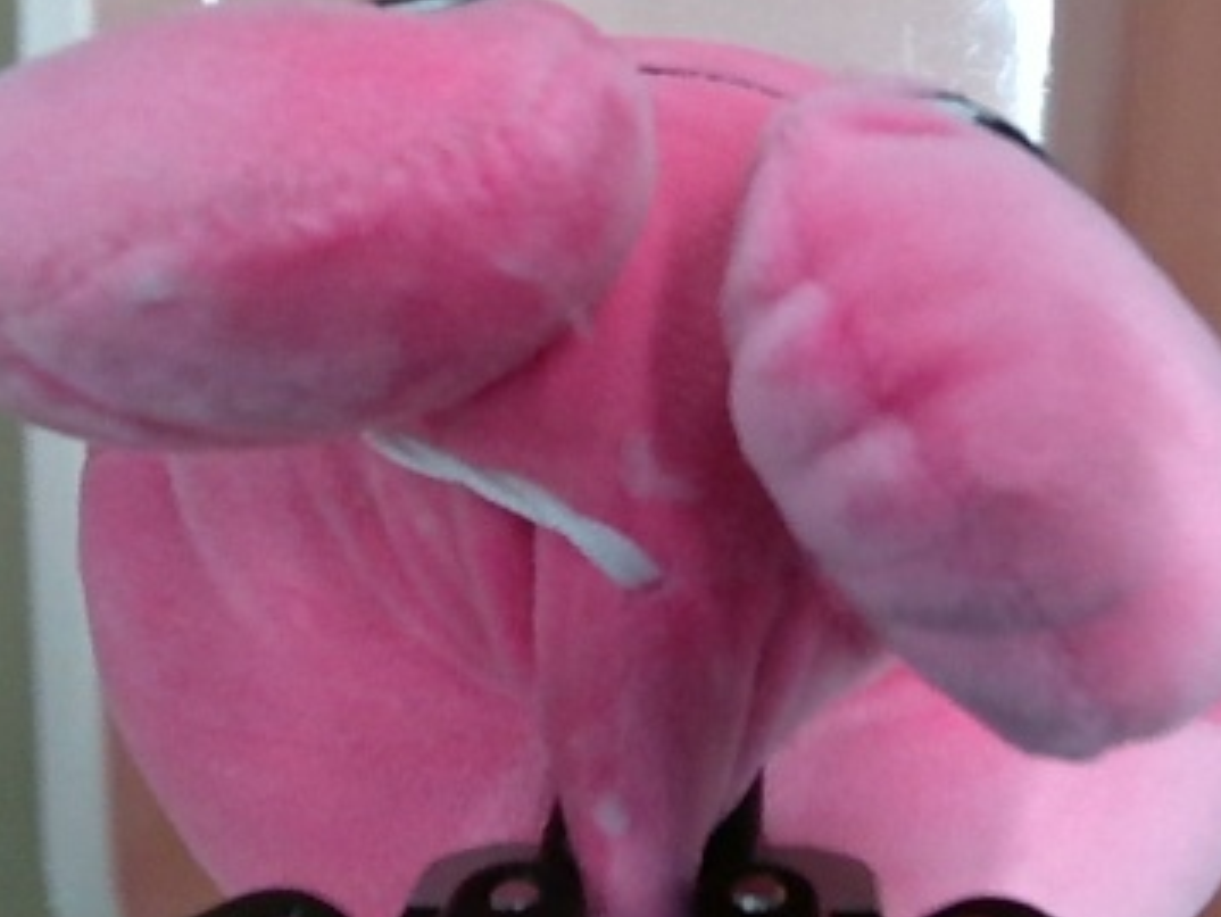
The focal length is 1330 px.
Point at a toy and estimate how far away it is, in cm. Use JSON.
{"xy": [601, 427], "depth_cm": 13.5}
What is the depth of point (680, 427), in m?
0.136
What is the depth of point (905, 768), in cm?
14.6
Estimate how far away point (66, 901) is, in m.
0.235
